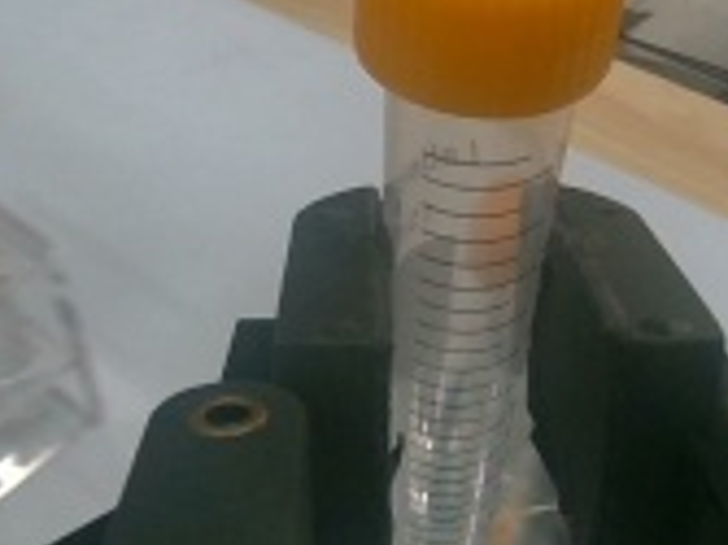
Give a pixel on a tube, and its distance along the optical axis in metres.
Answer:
(477,259), 0.080 metres

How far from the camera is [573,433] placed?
8.5cm

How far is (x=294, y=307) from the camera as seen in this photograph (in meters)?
0.079

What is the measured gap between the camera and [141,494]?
0.063 meters

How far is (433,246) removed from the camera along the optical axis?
0.079 metres

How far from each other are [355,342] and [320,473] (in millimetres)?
12

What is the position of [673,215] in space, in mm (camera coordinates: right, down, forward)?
(118, -22, 359)

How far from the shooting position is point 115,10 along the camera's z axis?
453 mm

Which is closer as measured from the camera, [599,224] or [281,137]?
[599,224]

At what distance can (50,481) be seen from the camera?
0.277m

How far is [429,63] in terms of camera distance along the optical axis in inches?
2.51

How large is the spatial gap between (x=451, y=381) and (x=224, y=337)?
9.00 inches

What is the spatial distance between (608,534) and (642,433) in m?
0.010

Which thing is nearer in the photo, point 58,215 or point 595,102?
point 58,215

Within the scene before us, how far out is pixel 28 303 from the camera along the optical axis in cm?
24.6

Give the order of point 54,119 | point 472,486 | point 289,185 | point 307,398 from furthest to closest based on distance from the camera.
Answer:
point 54,119, point 289,185, point 472,486, point 307,398

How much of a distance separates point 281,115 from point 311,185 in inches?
1.83

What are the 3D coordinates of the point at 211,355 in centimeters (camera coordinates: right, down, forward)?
(-4.9, 2.7, 31.0)
